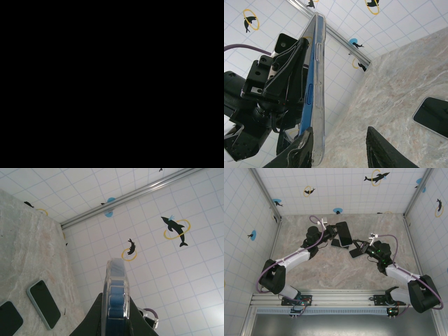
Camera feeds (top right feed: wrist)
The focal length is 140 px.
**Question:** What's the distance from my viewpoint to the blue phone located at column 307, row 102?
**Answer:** Estimated at 0.130 m.

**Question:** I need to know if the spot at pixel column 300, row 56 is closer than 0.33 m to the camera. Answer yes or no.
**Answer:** Yes.

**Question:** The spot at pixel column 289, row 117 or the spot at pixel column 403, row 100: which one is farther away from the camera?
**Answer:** My answer is the spot at pixel column 403, row 100.

